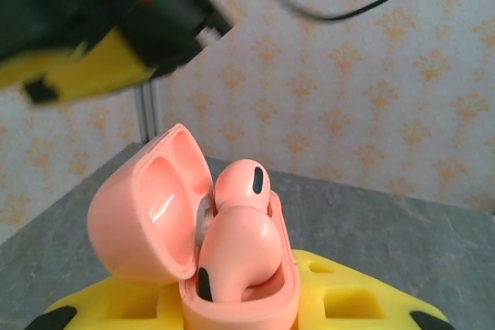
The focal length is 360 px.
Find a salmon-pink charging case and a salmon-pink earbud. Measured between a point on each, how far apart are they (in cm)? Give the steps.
Salmon-pink charging case: at (143, 211), depth ≈ 5.2 cm
Salmon-pink earbud: at (239, 256), depth ≈ 5.9 cm
Offset across the image ≈ 1.7 cm
Depth offset = 5.9 − 5.2 = 0.7 cm
Straight-line distance = √(offset across the image² + depth offset²) = √(1.7² + 0.7²) = 1.8 cm
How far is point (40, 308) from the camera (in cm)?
43.1
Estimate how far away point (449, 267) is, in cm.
49.2
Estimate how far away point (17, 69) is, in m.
0.113
